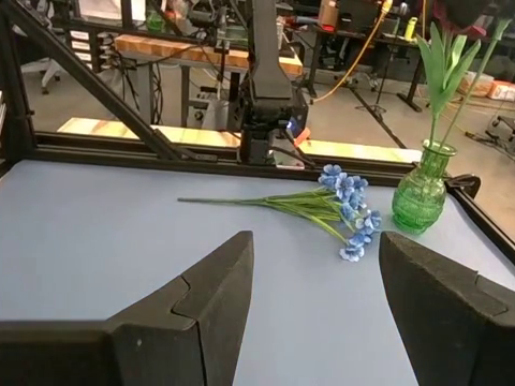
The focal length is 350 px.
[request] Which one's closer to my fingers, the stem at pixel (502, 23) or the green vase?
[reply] stem
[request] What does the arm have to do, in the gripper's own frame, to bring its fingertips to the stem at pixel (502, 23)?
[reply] 0.191 m to the right, 0.088 m up, 0.270 m forward
